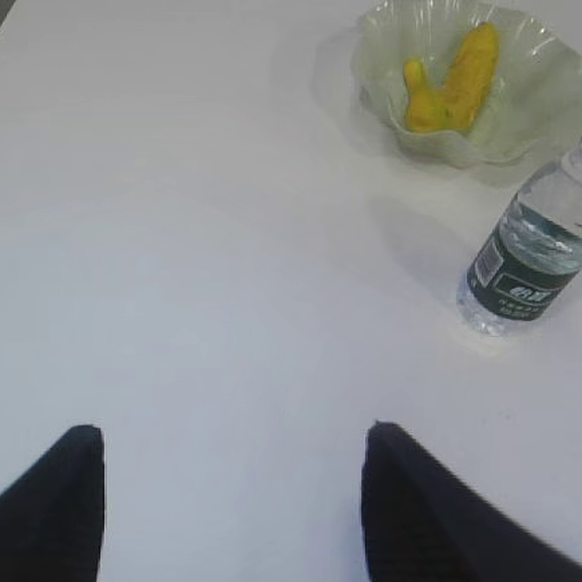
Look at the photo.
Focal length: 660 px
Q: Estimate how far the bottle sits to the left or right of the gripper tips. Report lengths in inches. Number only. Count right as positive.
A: +7.6
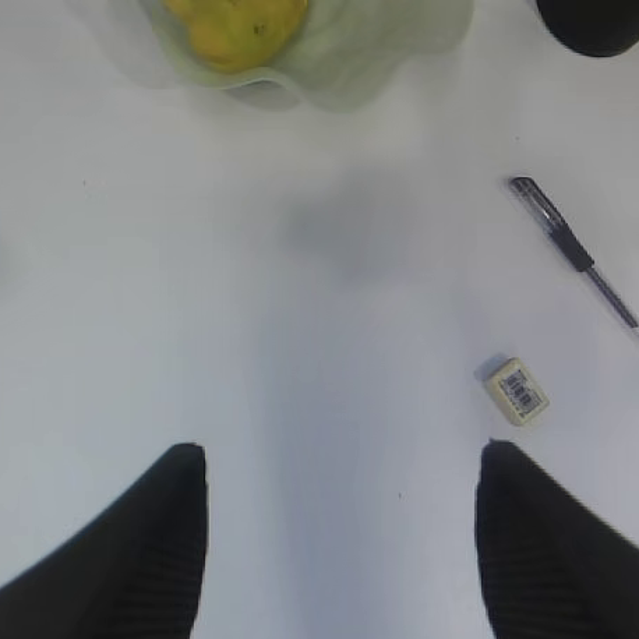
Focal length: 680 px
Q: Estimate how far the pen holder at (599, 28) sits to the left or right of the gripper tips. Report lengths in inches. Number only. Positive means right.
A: +6.1
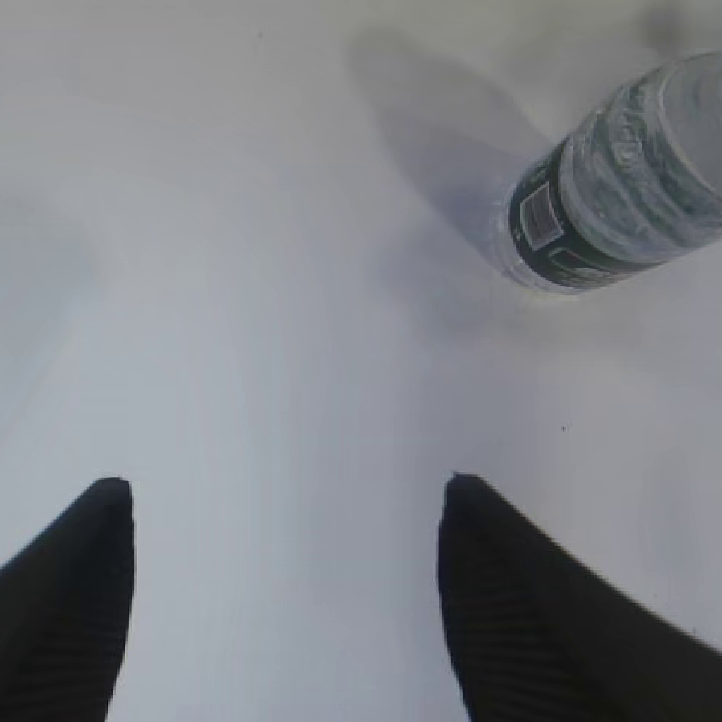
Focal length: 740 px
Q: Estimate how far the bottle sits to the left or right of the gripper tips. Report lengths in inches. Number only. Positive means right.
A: +4.4
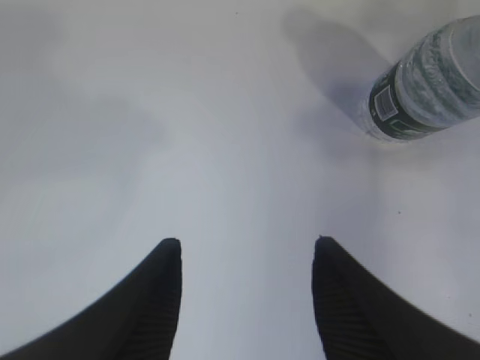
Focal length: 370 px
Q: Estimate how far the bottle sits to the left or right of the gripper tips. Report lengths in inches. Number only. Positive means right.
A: +4.4
